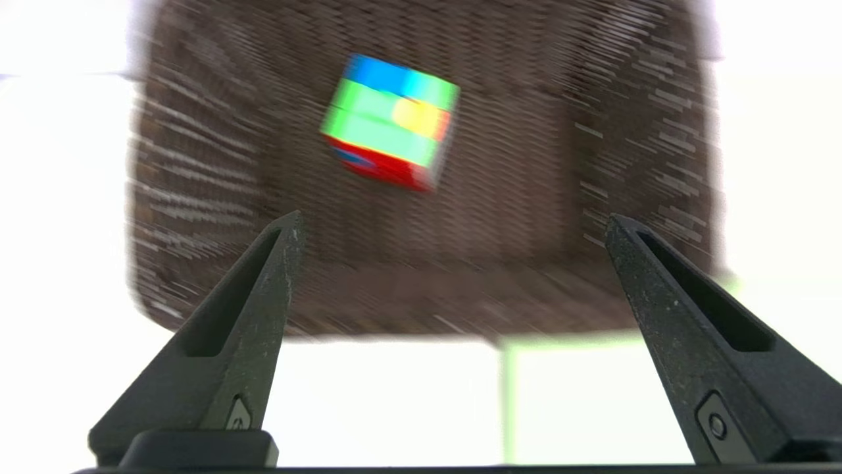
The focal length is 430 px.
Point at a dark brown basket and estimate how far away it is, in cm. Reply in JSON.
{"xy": [475, 259], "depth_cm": 29.8}
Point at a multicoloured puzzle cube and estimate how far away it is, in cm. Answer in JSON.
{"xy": [387, 127], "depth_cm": 25.1}
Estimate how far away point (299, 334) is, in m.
0.206
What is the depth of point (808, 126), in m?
0.314
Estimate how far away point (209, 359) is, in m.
0.073
